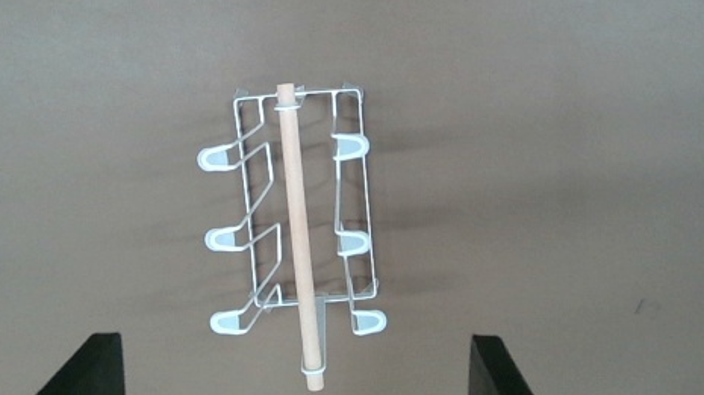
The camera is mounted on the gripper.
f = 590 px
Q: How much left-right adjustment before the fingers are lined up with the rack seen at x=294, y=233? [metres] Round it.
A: 0.02 metres to the left
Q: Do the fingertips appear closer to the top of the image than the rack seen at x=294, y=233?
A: no
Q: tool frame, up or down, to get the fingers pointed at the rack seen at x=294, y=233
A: down
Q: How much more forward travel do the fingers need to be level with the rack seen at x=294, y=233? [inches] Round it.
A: 12 inches
